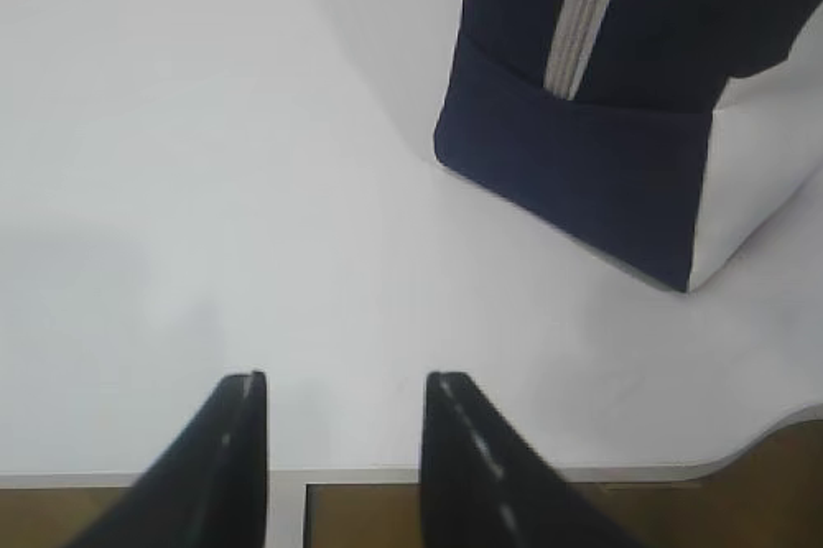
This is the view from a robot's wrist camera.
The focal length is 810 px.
Does pointing the jaws straight at the lunch bag at x=627, y=13 require an upward or a downward shift in the gripper camera image?
Answer:
Up.
Side offset from my fingertips to the lunch bag at x=627, y=13? Use centimeters.
Answer:
Right 8.5 centimeters.
Along the gripper's pointing direction, how far is the fingertip plane from the lunch bag at x=627, y=13? Use centimeters.
Answer:
14.9 centimeters.
